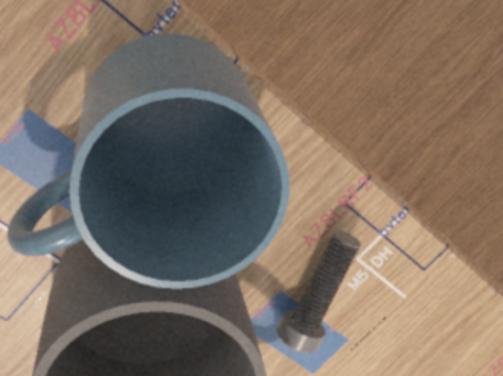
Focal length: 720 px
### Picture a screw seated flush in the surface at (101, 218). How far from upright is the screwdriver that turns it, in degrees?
90 degrees.

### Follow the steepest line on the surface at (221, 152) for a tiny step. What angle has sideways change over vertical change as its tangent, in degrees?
90 degrees.

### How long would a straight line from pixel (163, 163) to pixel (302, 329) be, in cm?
11.5cm.

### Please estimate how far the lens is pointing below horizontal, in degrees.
64 degrees.

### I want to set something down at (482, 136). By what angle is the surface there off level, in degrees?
0 degrees.

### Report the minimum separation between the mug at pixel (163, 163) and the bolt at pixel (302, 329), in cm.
6.1cm.

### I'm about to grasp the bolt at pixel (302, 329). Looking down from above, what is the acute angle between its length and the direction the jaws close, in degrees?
68 degrees.

